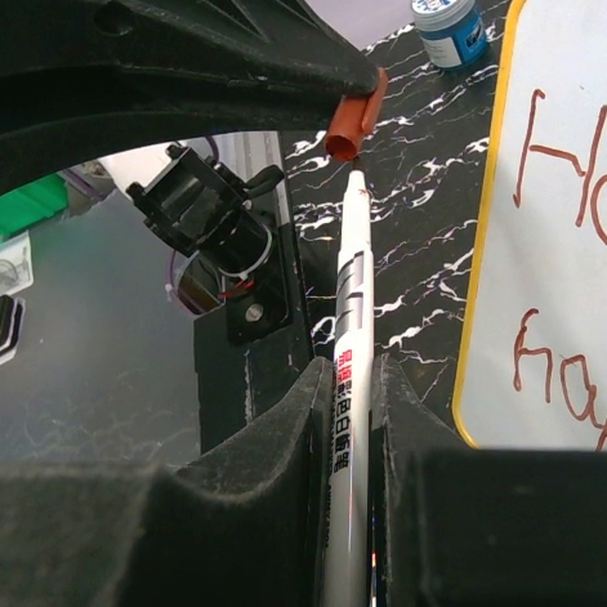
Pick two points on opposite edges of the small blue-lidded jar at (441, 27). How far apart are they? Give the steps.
Real size ≈ 6.4 cm
Endpoints: (419, 33), (480, 18)
Size in the image = √((480 − 419)² + (33 − 18)²) = 63 px
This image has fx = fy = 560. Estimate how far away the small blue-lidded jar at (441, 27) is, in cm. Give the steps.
Depth = focal length × real size ÷ size in the image = 560 × 6.4 ÷ 63 = 56.9 cm
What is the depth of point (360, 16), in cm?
70.6
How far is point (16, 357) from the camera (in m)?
0.69
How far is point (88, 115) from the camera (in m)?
0.15
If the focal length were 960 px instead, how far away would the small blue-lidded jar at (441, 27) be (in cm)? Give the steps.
Depth = focal length × real size ÷ size in the image = 960 × 6.4 ÷ 63 = 97.5 cm
